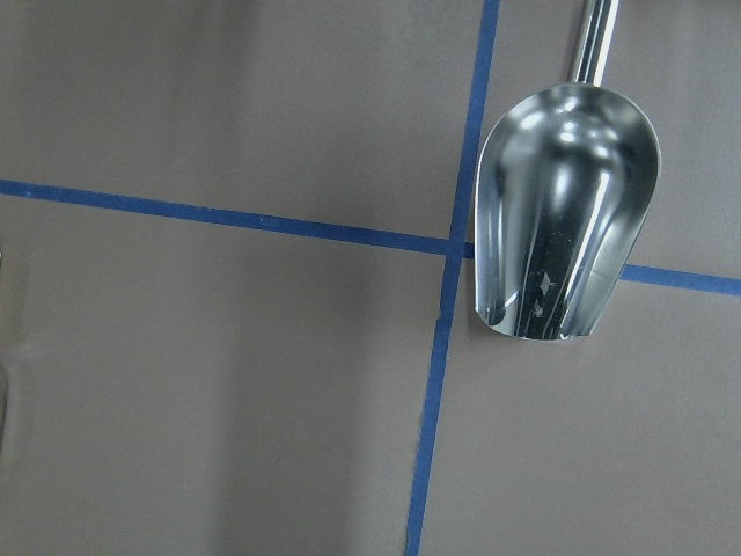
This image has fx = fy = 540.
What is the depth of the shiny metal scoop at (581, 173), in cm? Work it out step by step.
Physical size: about 9.5 cm
Opposite edges: (483, 145), (651, 193)
Size in pixels = sqrt((651 - 483)^2 + (193 - 145)^2) = 175 px
Depth = focal length * physical size / size in pixels = 540 * 9.5 / 175 = 29.3 cm
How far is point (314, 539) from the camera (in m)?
0.346
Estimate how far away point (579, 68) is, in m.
0.290
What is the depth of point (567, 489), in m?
0.334
